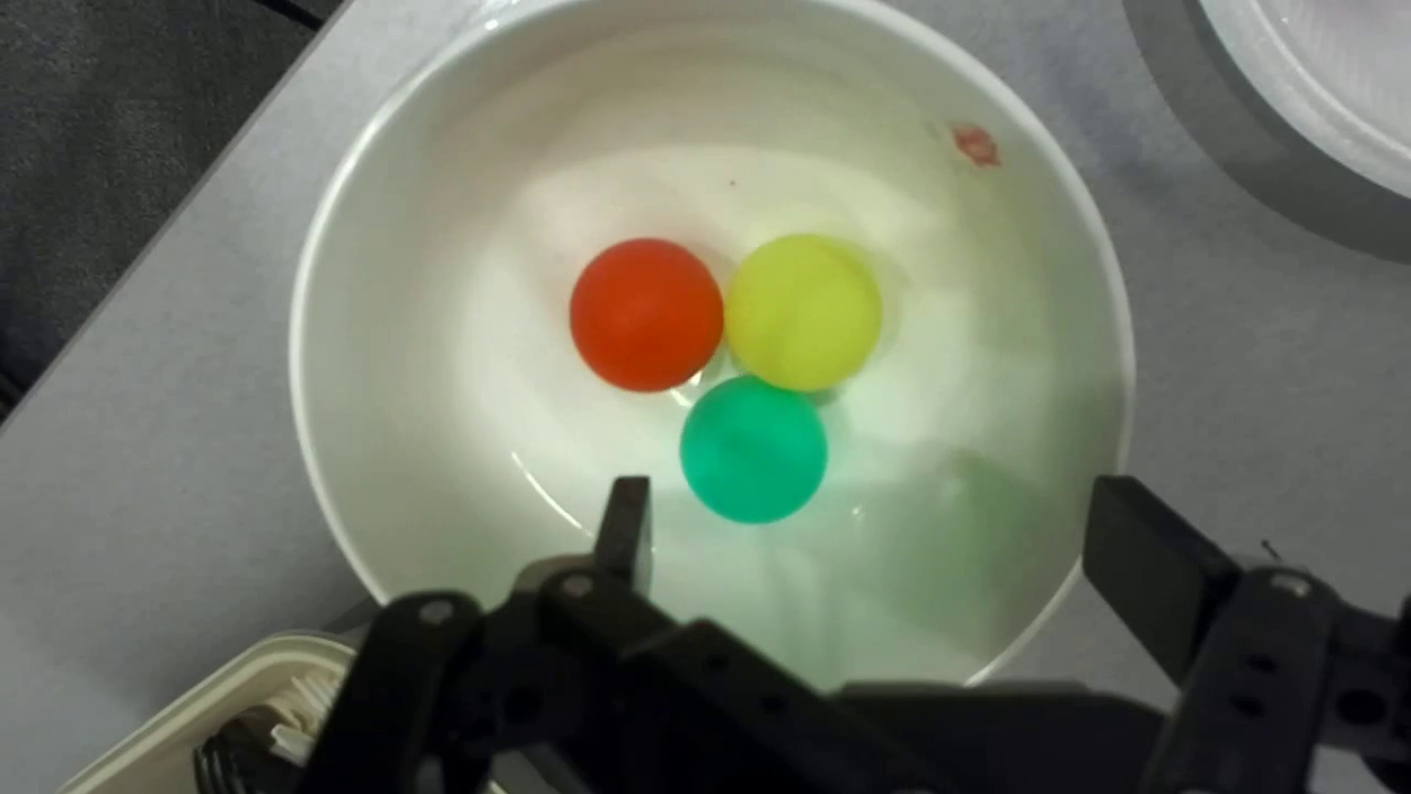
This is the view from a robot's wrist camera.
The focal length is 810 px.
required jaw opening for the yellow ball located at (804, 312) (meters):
0.040
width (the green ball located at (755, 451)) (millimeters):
40
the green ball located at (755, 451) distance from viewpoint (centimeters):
21.4
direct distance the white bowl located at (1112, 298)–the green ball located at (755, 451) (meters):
0.094
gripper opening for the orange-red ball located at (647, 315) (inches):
1.6
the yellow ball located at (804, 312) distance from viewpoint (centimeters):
20.0
